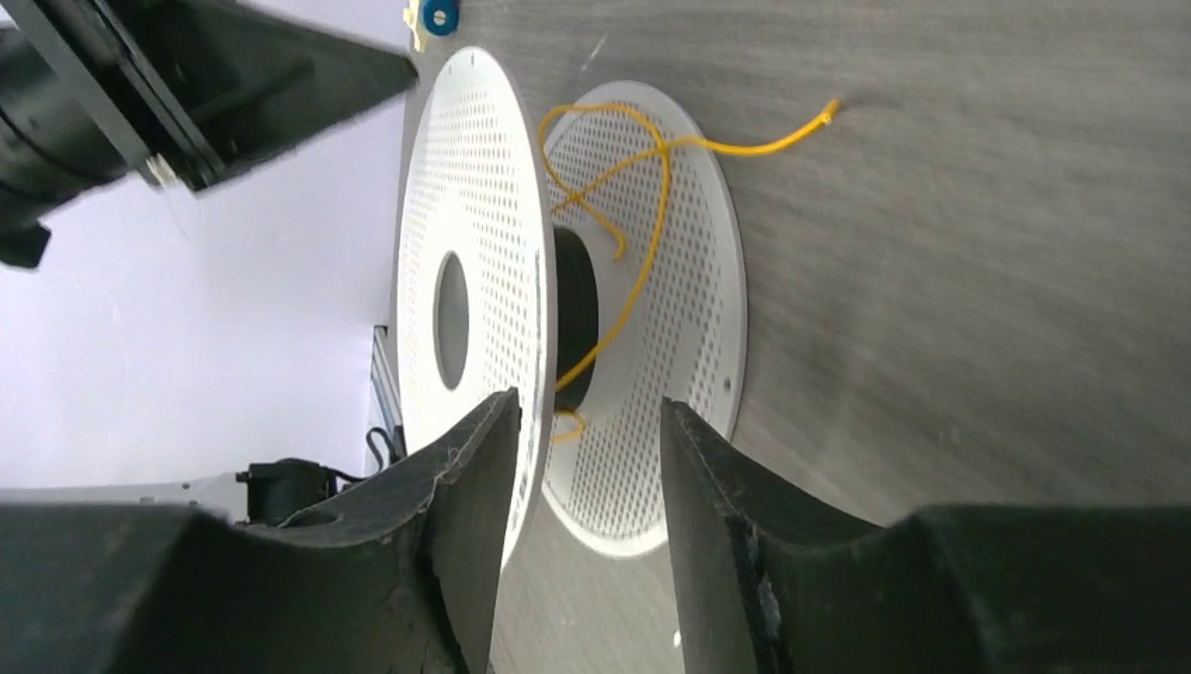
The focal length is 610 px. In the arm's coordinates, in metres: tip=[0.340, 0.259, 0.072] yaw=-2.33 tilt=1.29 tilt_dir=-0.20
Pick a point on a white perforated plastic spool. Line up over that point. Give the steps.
White perforated plastic spool: pixel (676, 354)
Going straight down, the gripper lands at: (762, 404)
Offset right in the picture ≈ -0.042 m
Offset up in the picture ≈ 0.017 m
Picture right, in the arm's axes = (cos(yaw), sin(yaw)) = (cos(-2.33), sin(-2.33)) = (-0.688, -0.725)
Picture up, in the arm's axes = (-sin(yaw), cos(yaw)) = (0.725, -0.688)
Move = offset right · picture right + offset up · picture up = -0.042 · (-0.688, -0.725) + 0.017 · (0.725, -0.688) = (0.041, 0.019) m
Target = tip + move = (0.340, 0.259) + (0.041, 0.019) = (0.381, 0.278) m
Length of the move = √(0.041² + 0.019²) = 0.045 m
Lined up already (within 0.02 m)? 0.045 ≥ 0.02, so no
